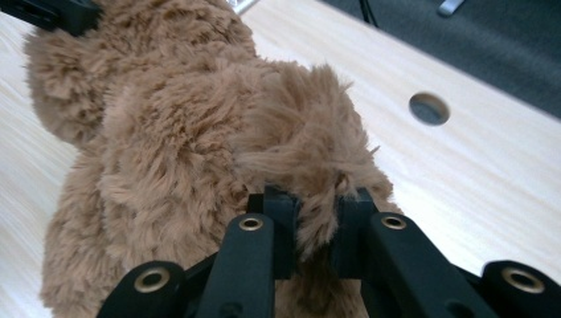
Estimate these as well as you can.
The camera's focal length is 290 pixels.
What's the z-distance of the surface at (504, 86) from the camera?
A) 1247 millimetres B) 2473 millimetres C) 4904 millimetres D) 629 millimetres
A
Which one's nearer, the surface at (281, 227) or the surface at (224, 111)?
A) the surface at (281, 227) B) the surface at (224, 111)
A
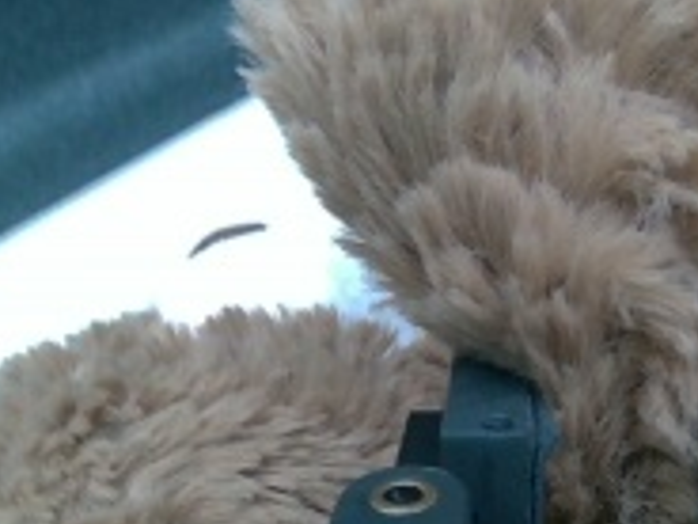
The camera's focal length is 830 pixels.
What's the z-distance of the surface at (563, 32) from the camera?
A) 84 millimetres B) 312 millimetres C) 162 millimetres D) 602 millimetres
A
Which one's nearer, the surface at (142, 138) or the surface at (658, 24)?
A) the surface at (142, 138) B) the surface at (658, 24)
B
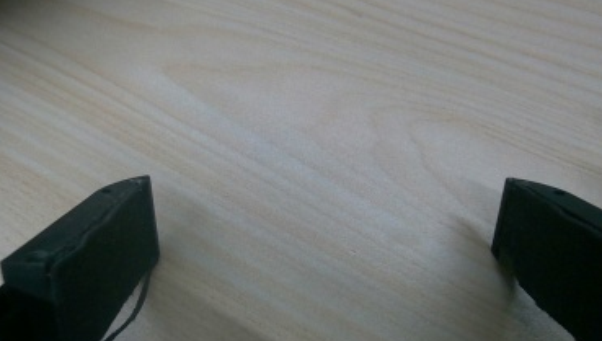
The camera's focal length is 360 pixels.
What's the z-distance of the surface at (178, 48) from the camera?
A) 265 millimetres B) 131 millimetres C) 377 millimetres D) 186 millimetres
B
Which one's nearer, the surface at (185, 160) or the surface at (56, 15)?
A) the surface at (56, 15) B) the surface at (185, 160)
B
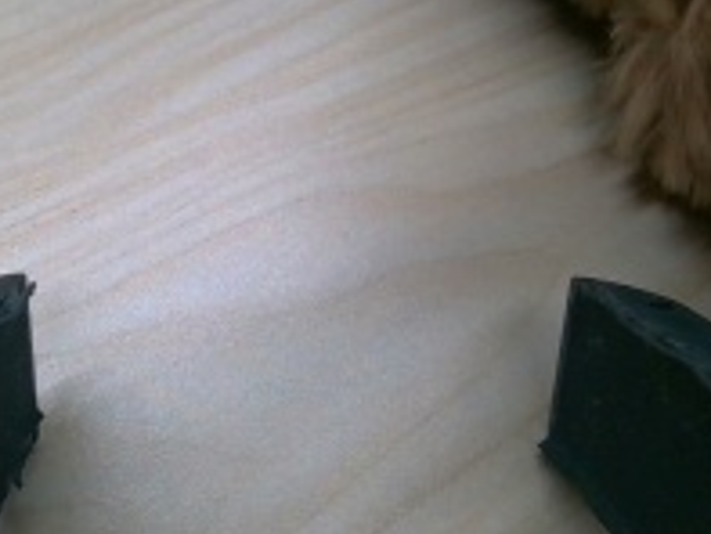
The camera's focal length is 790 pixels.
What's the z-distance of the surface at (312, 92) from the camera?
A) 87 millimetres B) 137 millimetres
B
